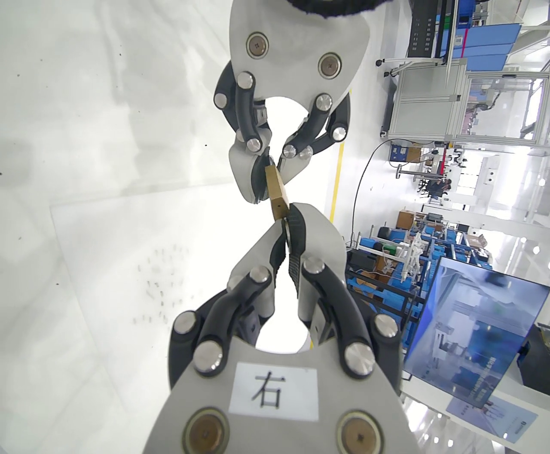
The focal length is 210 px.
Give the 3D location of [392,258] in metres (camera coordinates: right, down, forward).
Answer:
(1.601, 0.590, 2.859)

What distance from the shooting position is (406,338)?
7.878 feet

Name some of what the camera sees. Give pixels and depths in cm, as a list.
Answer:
- brass padlock (275,189): 12.9 cm

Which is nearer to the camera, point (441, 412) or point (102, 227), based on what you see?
point (102, 227)

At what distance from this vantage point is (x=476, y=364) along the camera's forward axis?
1.69 metres

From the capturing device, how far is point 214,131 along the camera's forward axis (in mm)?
251

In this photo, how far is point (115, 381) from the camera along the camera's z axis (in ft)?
0.74

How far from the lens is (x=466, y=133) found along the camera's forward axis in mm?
2496

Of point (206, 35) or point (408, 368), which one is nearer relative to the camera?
point (206, 35)

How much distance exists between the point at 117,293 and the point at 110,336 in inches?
2.07

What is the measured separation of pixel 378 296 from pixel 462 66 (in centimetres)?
304.9

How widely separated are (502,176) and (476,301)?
5.64m

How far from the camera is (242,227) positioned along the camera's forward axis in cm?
32.3

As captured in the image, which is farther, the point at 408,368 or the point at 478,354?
the point at 408,368

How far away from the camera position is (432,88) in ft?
8.41

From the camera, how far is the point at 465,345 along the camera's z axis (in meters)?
1.74

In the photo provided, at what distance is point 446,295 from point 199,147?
2.38 meters

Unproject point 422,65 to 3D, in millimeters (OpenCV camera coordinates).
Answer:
(1899, -1998, 2594)
